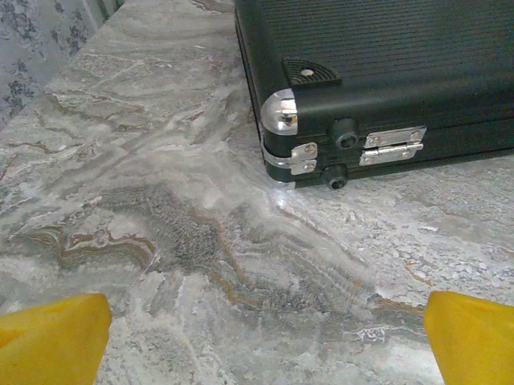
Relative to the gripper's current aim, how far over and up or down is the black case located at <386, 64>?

6.2 centimetres to the right and 6.2 centimetres up to line up with the black case located at <386, 64>.

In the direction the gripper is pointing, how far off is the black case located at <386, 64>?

Estimated 10.5 centimetres.

